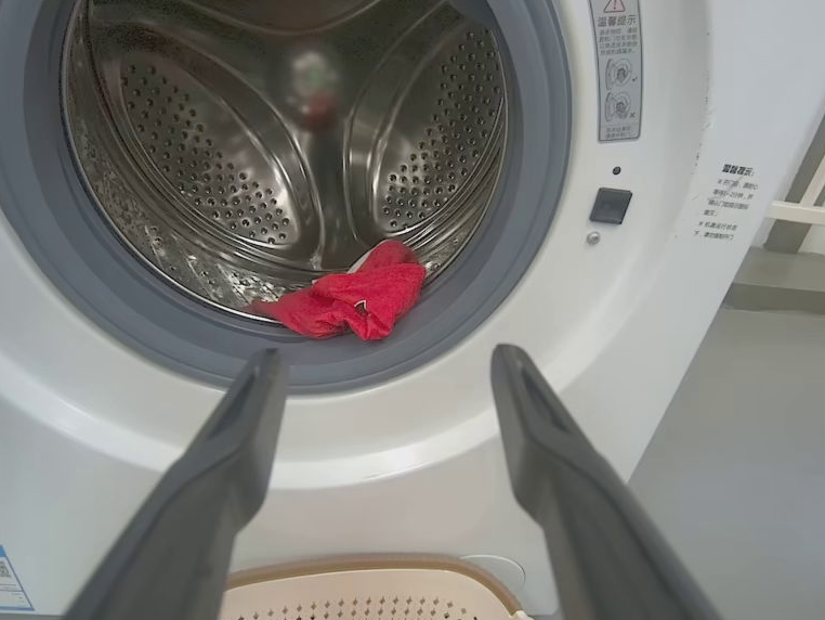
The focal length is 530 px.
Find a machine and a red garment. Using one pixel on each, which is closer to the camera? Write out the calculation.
Machine: at (53, 153), depth: about 30.7 cm
Red garment: at (356, 301), depth: about 39.0 cm
Compare the depths: 30.7 < 39.0
Closer to the camera: machine
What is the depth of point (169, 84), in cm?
58.5
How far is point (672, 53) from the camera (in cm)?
27.4
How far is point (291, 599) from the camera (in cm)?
43.0
